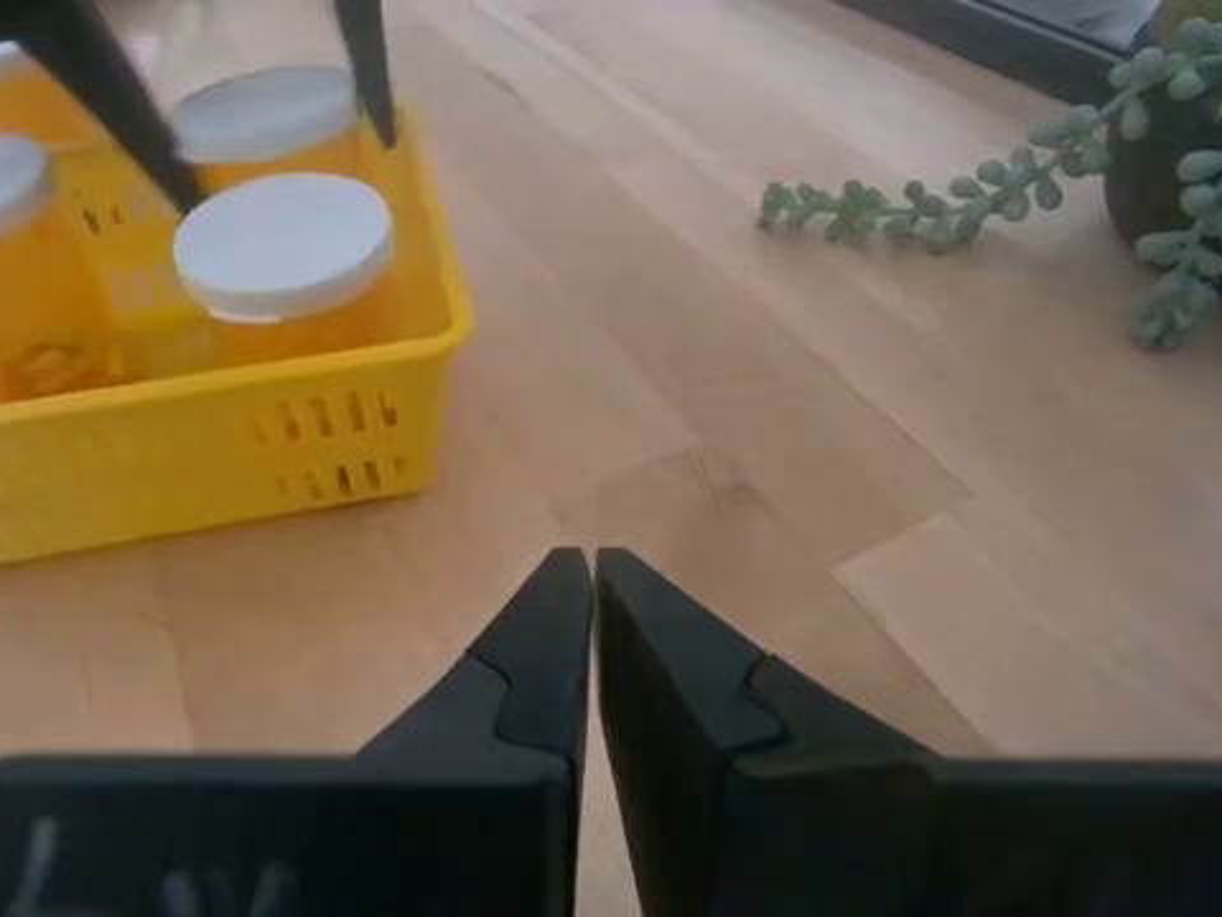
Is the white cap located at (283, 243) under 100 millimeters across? yep
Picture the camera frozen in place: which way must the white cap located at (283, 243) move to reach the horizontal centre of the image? right
